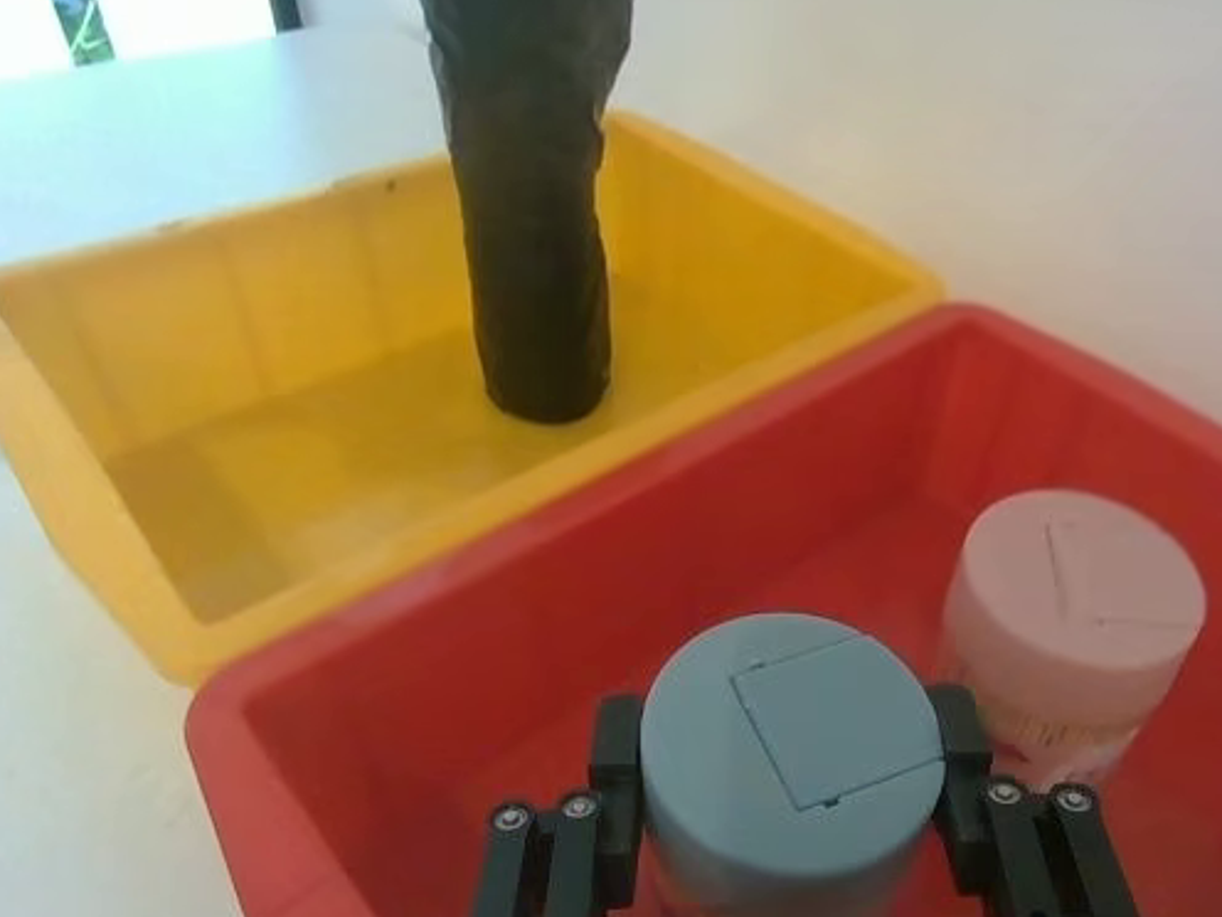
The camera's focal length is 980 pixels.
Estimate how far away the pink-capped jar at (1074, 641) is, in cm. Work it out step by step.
Actual size ≈ 4.7 cm
Edges: (954, 578), (1167, 691)
Size in the image = √((1167 − 954)² + (691 − 578)²) = 241 px
Distance from the camera = focal length × actual size / size in the image = 980 × 4.7 / 241 = 19.1 cm
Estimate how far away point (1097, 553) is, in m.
0.205
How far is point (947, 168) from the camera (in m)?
0.366
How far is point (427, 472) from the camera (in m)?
0.328
